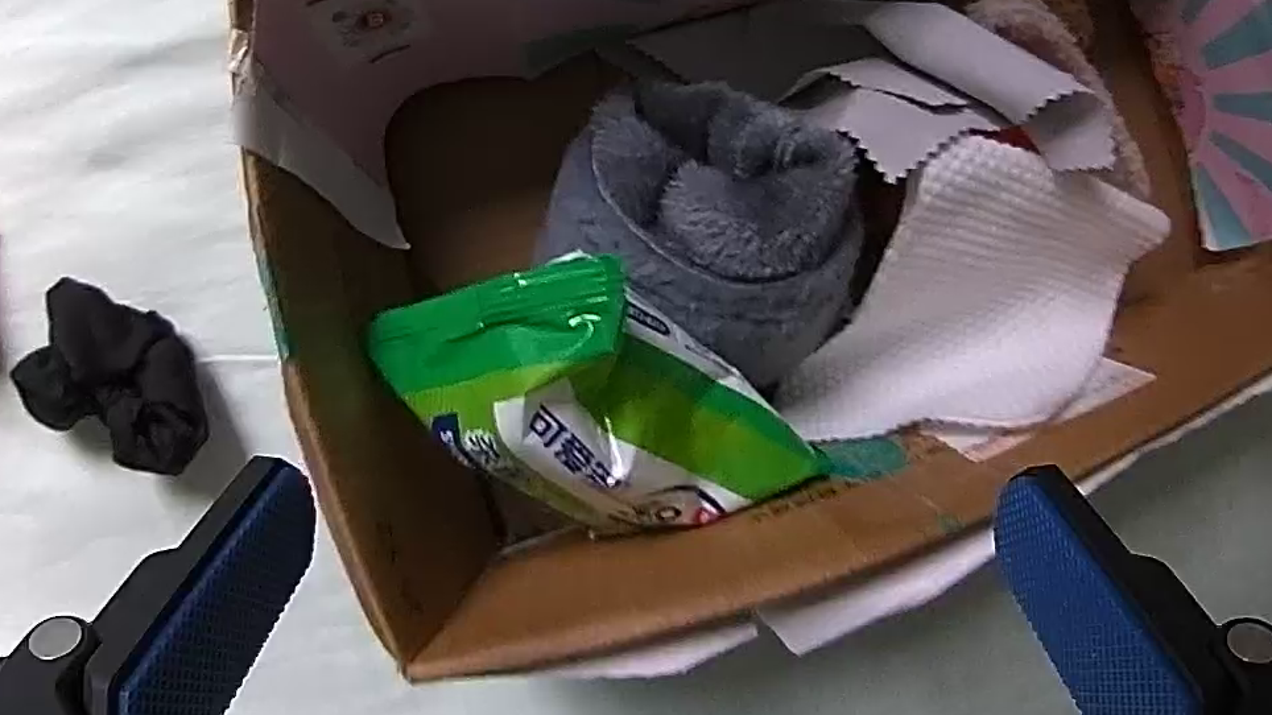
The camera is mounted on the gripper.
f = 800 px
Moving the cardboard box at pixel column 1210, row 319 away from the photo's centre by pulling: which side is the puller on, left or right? Right.
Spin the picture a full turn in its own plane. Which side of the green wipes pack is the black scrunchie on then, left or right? Left.
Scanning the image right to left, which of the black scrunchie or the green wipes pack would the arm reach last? The black scrunchie.
